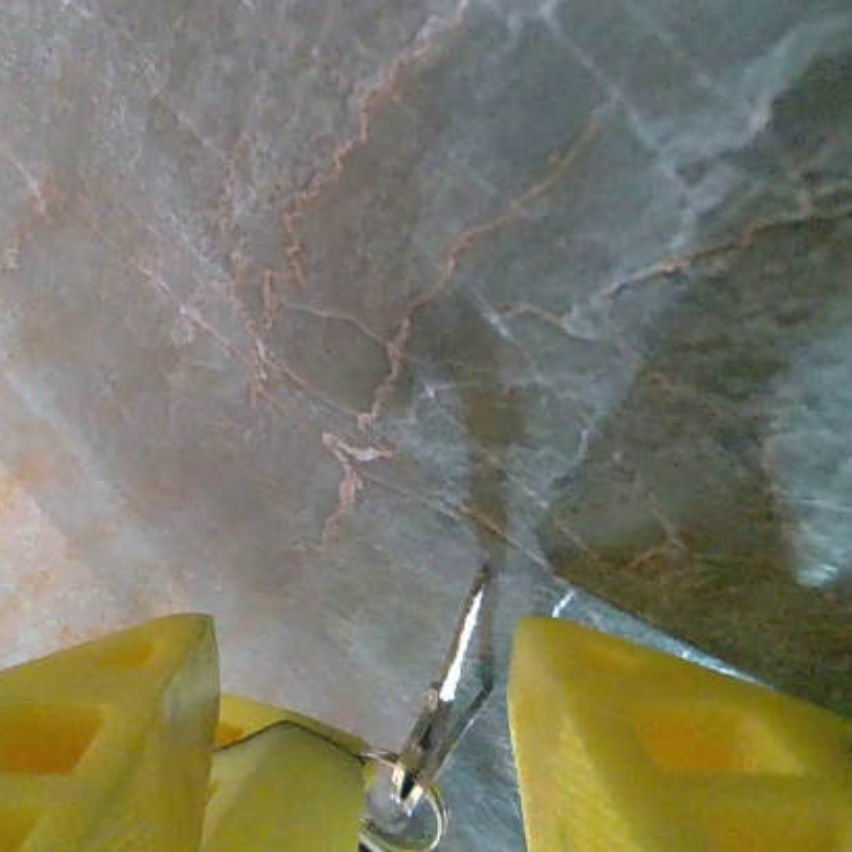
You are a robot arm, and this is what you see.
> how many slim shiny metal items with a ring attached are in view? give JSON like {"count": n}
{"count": 1}
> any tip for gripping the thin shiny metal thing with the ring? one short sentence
Close the jaws gently on its flat body, and watch that the loose ring doesn't snag.
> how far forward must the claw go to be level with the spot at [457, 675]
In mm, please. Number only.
11
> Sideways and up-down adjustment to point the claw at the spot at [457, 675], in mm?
right: 12, down: 16
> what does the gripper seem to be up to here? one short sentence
It seems to be picking up or putting down a small metal item on a stone-look surface.
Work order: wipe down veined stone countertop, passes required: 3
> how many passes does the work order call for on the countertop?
3 passes
